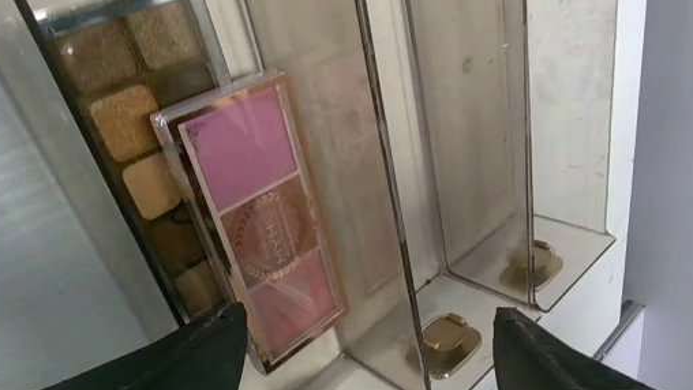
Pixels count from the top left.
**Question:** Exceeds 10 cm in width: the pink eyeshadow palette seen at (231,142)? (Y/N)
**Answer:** N

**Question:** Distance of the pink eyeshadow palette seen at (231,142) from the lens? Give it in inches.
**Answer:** 6.7 in

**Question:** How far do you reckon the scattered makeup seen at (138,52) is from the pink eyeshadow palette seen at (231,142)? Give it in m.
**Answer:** 0.036 m

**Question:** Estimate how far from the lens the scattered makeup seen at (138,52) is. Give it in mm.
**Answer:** 157 mm

